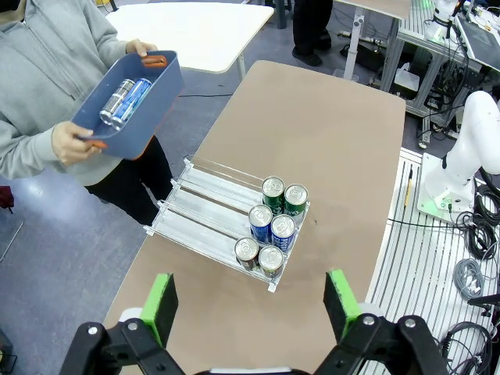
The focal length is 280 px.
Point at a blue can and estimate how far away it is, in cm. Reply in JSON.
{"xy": [261, 214], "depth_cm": 59.0}
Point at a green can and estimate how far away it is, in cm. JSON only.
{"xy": [273, 185], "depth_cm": 62.0}
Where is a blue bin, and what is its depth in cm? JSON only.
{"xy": [127, 142], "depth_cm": 56.7}
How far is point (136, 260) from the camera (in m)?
0.709
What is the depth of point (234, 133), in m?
0.870
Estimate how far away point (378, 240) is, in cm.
68.2
